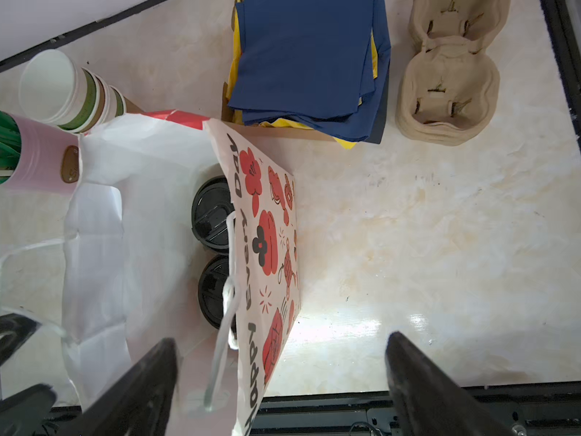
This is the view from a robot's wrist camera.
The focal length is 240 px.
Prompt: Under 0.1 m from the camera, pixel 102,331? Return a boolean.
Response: False

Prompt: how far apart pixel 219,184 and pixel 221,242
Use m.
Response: 0.062 m.

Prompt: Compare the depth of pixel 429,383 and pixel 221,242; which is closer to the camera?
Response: Pixel 429,383.

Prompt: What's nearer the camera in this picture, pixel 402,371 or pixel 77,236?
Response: Pixel 402,371.

